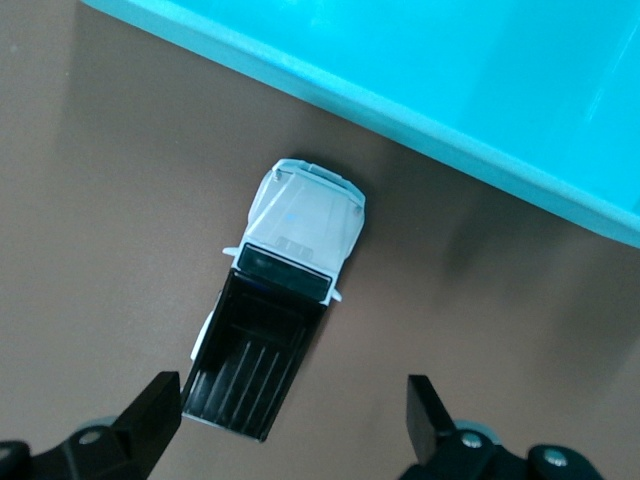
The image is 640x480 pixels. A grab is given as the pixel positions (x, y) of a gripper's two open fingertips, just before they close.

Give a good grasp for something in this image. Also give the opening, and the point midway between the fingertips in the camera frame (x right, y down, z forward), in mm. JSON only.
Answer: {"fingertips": [[213, 259], [338, 313]], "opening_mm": 67, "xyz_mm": [-22, 22, 190]}

